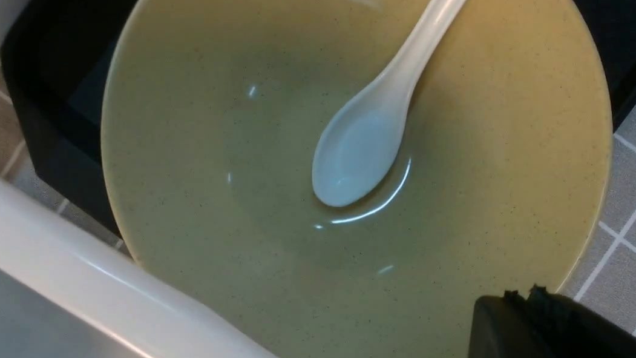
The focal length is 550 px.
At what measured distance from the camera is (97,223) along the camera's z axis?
30.3cm

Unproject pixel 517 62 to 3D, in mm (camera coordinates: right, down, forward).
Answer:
(93, -55, 260)

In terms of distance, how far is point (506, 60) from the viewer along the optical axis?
0.864 feet

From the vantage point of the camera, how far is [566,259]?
233 millimetres

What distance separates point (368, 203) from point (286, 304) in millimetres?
73

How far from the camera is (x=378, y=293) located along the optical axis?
10.39 inches

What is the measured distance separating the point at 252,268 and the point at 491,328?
0.18 meters

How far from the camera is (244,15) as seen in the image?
262 mm

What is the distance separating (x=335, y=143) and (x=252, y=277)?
8.3 centimetres

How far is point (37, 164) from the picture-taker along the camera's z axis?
0.30 metres

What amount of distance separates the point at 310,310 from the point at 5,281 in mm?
186

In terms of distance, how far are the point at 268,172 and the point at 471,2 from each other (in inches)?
5.07

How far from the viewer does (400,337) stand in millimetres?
245

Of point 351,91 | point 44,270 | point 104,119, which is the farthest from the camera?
point 351,91

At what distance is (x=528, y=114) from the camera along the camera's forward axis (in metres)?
0.26

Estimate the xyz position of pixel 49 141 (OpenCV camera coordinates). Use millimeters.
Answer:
(-142, -20, 290)

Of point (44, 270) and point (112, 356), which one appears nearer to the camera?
point (44, 270)

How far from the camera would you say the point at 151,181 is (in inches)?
9.63

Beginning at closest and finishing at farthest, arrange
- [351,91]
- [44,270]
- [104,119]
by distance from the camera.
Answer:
1. [44,270]
2. [104,119]
3. [351,91]

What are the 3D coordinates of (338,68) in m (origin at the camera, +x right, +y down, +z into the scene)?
(0.011, -0.059, 0.295)

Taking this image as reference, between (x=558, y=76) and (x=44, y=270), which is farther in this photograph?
(x=558, y=76)

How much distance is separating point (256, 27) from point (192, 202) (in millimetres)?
90
